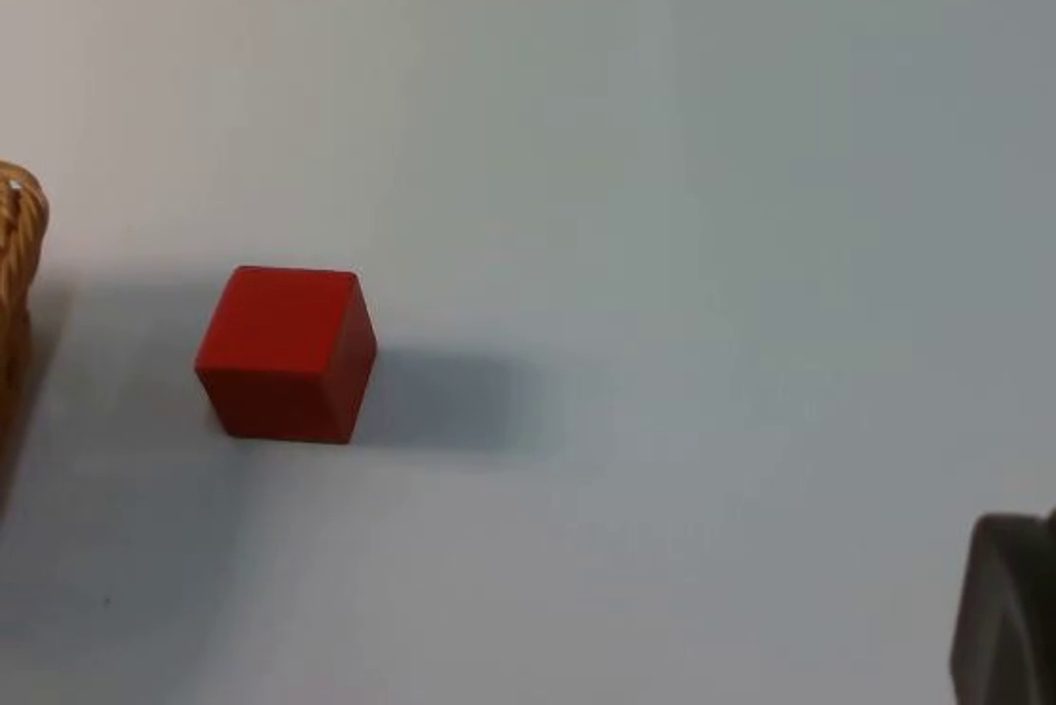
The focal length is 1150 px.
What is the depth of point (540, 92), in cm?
59.6
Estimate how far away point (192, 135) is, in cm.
57.9
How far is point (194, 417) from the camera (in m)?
0.47
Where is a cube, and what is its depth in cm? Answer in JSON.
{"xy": [287, 352], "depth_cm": 42.8}
